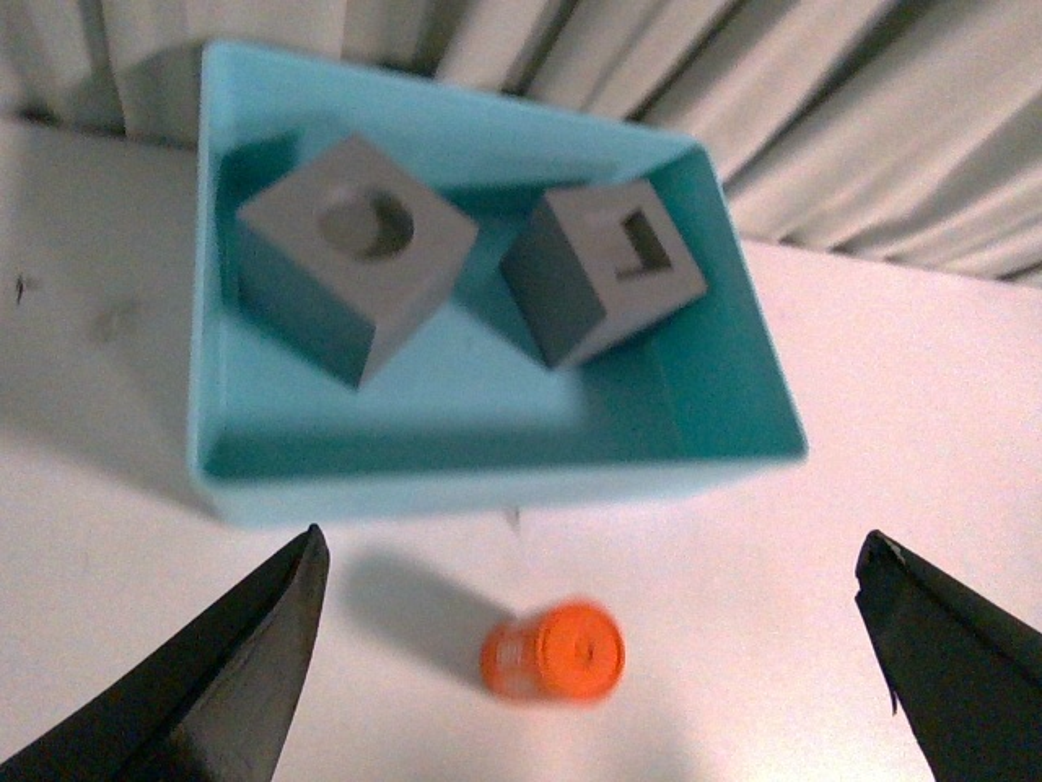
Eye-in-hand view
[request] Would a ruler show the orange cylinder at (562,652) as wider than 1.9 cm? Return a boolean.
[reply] true
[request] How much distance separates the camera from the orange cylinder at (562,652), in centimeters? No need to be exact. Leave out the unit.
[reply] 28
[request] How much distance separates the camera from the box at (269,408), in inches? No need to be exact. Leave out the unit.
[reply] 14
